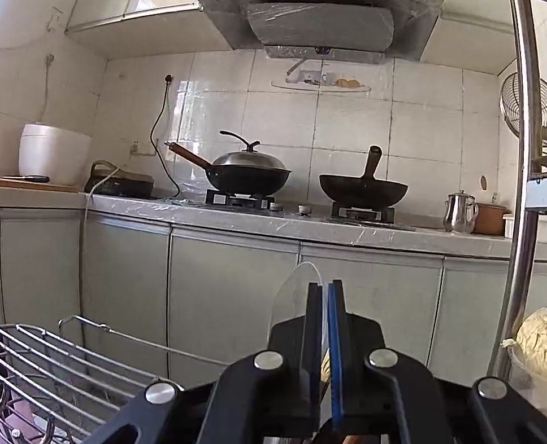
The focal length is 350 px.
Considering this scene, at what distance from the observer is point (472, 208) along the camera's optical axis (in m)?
1.087

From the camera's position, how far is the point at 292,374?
7.9 centimetres

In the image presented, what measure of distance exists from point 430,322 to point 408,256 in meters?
0.201

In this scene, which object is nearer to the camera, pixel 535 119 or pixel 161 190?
pixel 535 119

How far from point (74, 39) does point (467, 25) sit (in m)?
1.810

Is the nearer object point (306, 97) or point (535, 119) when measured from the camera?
point (535, 119)

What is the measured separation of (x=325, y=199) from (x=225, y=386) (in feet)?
4.649

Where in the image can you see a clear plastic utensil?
(297, 302)

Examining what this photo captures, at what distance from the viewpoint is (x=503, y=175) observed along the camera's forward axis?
4.036 feet

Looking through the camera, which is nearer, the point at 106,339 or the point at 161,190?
the point at 106,339

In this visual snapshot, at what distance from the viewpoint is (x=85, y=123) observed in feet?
5.466

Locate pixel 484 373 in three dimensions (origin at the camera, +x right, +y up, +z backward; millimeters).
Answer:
(598, -461, -815)

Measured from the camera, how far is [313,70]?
1.467 meters

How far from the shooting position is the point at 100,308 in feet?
3.570

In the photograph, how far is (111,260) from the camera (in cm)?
106.7

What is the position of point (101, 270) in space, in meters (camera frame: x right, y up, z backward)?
(-0.588, -0.167, -1.078)

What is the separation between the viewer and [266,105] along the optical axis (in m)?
1.516

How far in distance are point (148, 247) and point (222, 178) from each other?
0.356 metres
